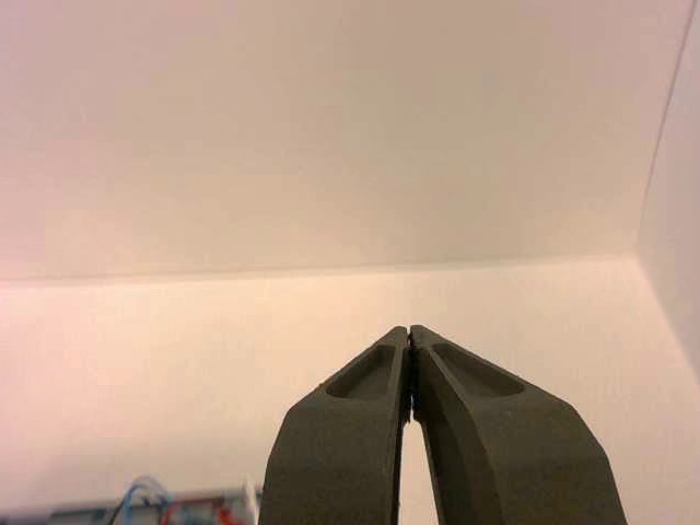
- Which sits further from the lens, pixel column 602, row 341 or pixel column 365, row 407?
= pixel column 602, row 341
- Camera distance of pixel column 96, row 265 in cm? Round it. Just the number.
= 76
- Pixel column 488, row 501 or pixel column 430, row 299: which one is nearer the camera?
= pixel column 488, row 501
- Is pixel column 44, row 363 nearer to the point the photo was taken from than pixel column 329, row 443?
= No.
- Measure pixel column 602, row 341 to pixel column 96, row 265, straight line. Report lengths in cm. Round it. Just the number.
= 74
